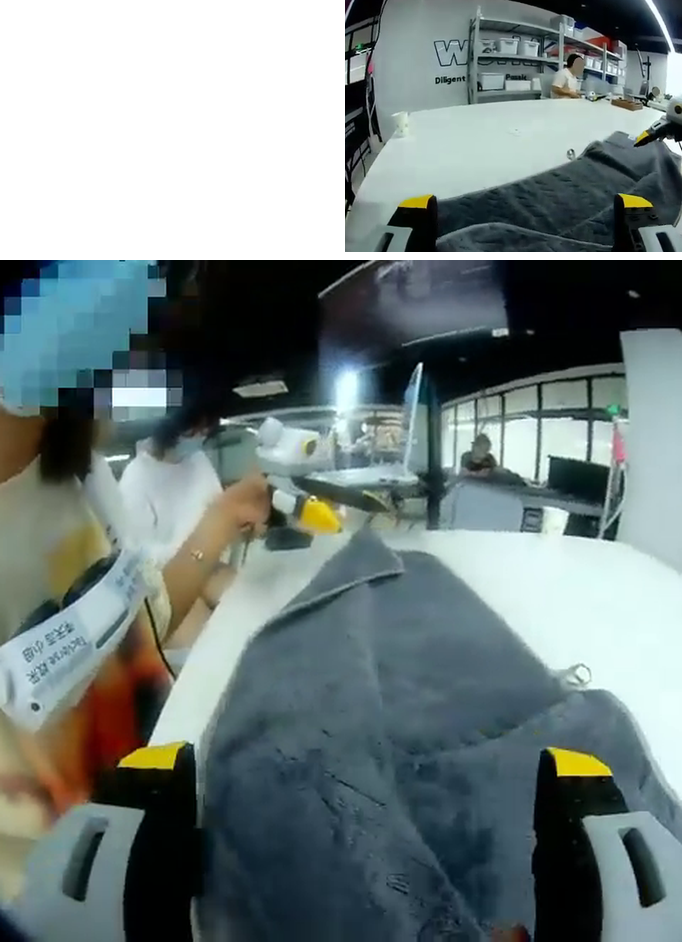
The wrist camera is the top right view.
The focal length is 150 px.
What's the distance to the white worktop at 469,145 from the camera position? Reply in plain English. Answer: Measured from the camera, the white worktop at 469,145 is 434 millimeters away.
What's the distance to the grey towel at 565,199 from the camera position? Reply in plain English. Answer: Measured from the camera, the grey towel at 565,199 is 222 millimeters away.
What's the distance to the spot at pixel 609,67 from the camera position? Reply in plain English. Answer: Measured from the camera, the spot at pixel 609,67 is 3322 millimeters away.
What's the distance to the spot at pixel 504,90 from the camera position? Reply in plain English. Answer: Measured from the camera, the spot at pixel 504,90 is 2452 millimeters away.
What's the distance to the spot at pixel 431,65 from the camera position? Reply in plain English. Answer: Measured from the camera, the spot at pixel 431,65 is 2191 millimeters away.
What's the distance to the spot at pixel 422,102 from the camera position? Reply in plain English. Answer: Measured from the camera, the spot at pixel 422,102 is 2282 millimeters away.
